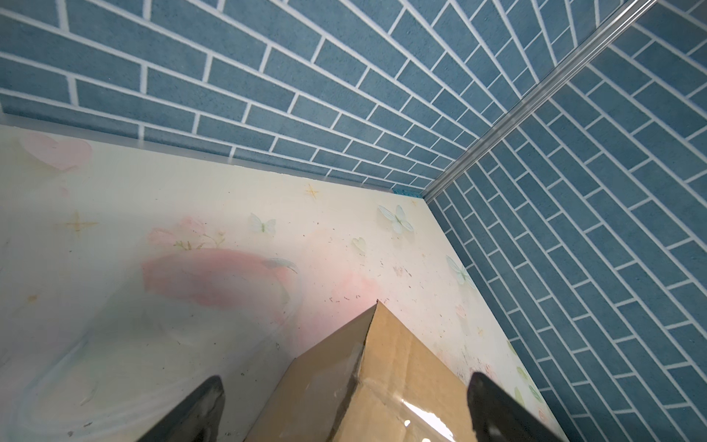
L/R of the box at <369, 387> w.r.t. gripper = right
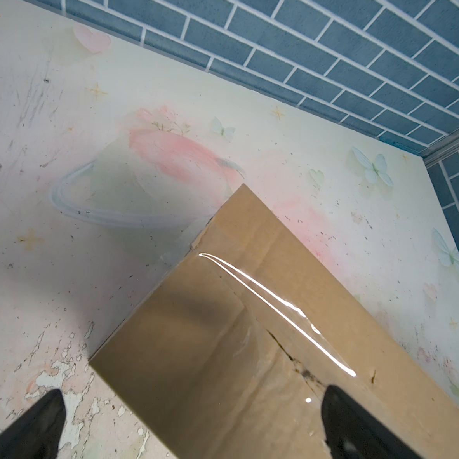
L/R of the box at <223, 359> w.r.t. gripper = right
